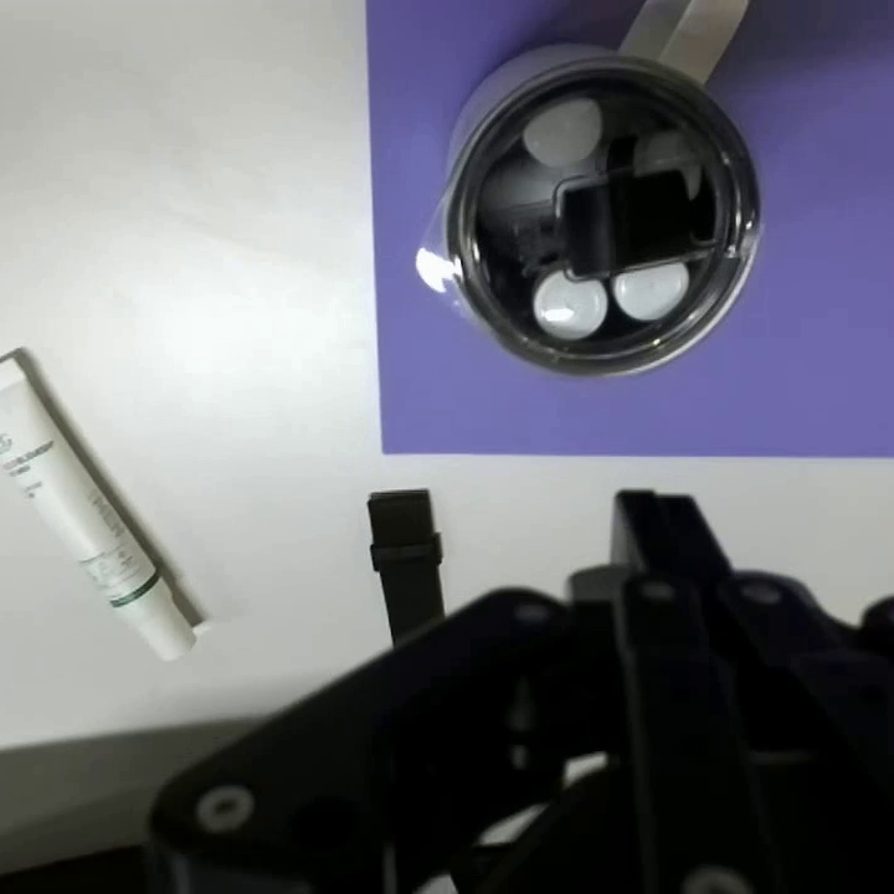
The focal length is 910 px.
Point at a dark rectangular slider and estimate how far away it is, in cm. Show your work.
Pixel: (646, 225)
Edges: (561, 239), (691, 204)
Apparent size = √((691 - 561)² + (239 - 204)²) = 135 px
True size ≈ 3.6 cm
Depth = focal length · true size / apparent size = 910 · 3.6 / 135 = 24.3 cm
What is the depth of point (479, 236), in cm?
24.8
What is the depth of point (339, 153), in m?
0.327
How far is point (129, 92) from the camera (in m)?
0.315
